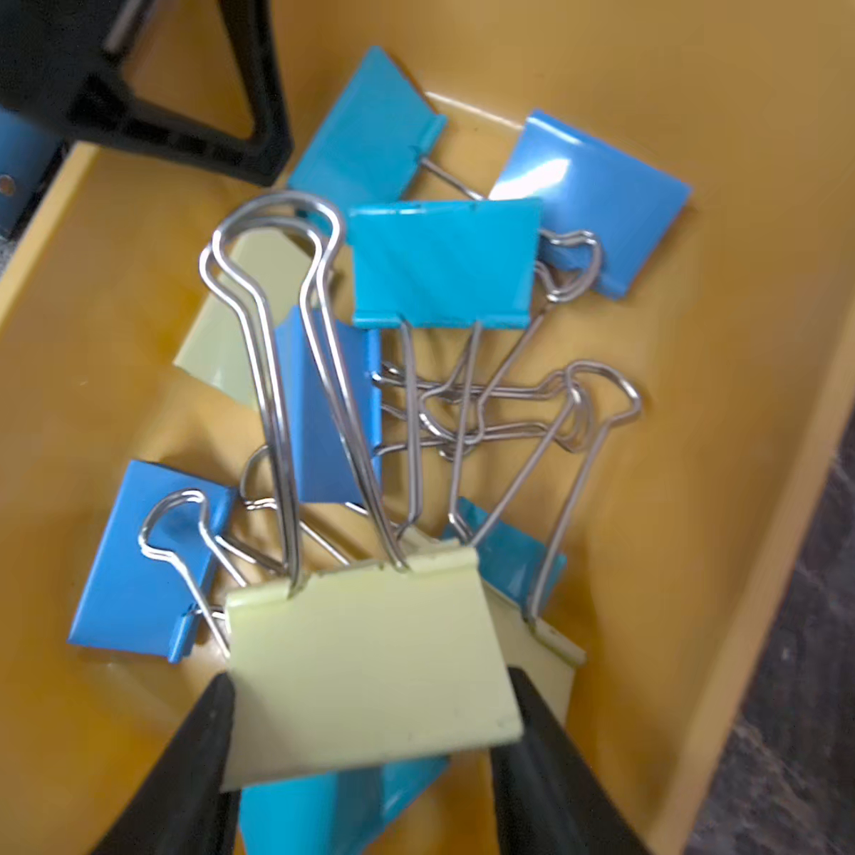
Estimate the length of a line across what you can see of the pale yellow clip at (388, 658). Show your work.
Physical span ~ 5.0 cm
Edge pixels: (234, 684), (499, 640)
Span in the image = sqrt((499 - 234)**2 + (684 - 640)**2) = 269 px
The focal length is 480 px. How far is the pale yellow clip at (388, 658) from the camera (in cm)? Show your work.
Depth = focal length * physical span / span in the image = 480 * 5.0 / 269 = 8.9 cm
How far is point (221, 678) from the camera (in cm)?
8.8
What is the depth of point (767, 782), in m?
0.137
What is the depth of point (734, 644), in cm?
8.5
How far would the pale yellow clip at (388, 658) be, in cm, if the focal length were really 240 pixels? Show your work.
Depth = focal length * physical span / span in the image = 240 * 5.0 / 269 = 4.5 cm
